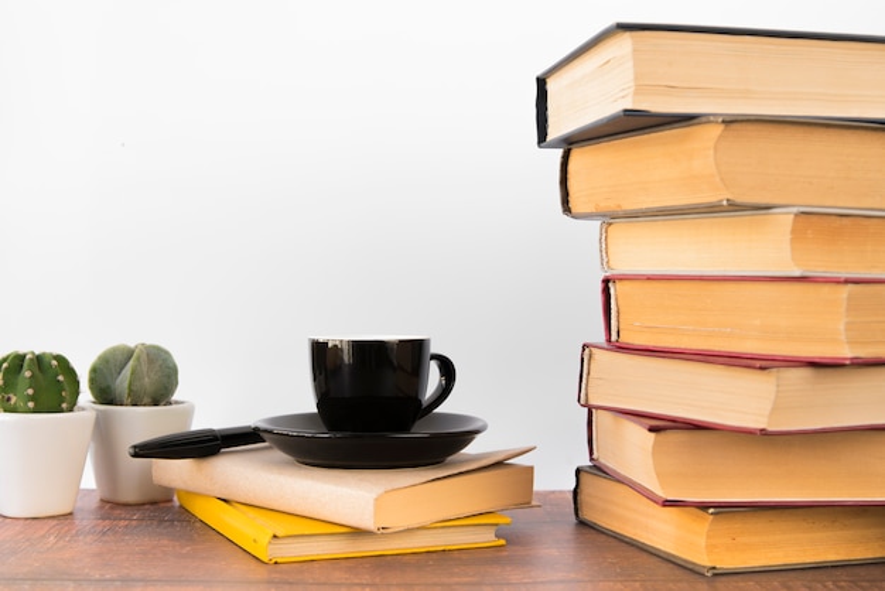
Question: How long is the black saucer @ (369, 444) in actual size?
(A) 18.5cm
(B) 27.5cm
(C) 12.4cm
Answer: (C)

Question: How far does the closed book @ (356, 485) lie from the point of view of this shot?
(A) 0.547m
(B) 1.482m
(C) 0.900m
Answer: (C)

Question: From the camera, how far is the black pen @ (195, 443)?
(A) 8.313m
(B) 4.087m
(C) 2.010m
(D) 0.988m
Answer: (D)

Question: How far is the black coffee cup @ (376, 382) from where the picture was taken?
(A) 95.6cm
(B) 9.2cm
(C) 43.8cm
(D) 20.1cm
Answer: (A)

